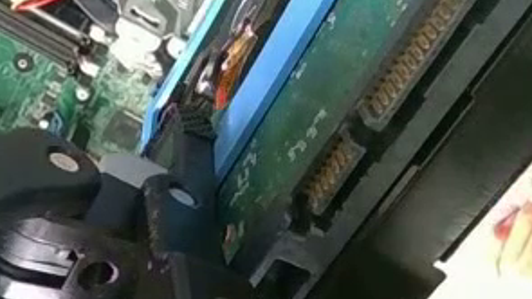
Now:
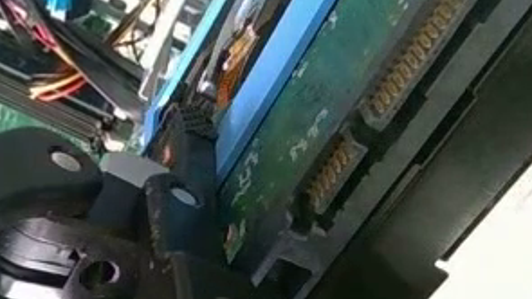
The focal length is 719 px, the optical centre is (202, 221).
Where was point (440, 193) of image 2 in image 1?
on the gripper
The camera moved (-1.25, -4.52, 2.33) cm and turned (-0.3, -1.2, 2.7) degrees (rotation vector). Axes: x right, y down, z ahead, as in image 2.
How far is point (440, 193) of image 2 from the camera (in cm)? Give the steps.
In image 1: it moves with the camera, so can't triangulate
Estimated depth ~ 10.1 cm
